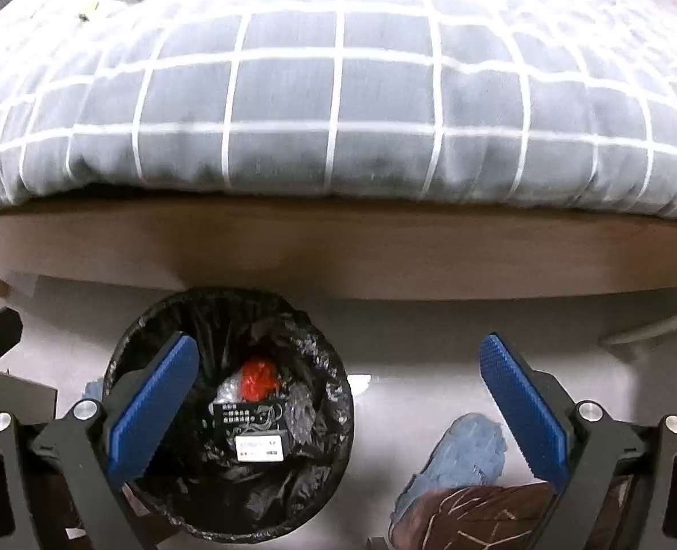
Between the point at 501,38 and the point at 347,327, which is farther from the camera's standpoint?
the point at 347,327

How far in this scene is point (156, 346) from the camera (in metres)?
0.38

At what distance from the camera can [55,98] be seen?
0.14m

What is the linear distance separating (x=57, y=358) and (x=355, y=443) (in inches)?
25.97

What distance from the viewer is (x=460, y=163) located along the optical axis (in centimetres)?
15.6

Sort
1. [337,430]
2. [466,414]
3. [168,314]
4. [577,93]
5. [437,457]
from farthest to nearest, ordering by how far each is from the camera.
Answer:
[466,414]
[437,457]
[168,314]
[337,430]
[577,93]

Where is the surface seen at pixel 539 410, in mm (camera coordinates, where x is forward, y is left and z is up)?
(72, -49, -34)

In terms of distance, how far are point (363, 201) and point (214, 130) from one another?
0.10 metres

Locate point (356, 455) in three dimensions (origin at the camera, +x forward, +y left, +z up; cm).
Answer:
(52.8, -2.9, -30.1)

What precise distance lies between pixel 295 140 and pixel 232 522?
1.231 feet

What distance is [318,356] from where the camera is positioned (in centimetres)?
33.2

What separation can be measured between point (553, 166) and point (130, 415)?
0.662 feet

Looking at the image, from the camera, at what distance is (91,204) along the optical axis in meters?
0.23

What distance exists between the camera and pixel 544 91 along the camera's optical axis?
14.0 centimetres

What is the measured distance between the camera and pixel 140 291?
64.3cm

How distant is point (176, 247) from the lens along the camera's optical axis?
0.28m

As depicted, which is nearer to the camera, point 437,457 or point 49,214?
point 49,214

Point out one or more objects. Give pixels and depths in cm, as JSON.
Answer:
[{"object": "black liner", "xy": [334, 393], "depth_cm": 32.4}, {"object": "red scrap", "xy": [258, 379], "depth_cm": 51.8}, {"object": "small white-labelled box", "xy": [261, 446], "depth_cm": 47.0}]
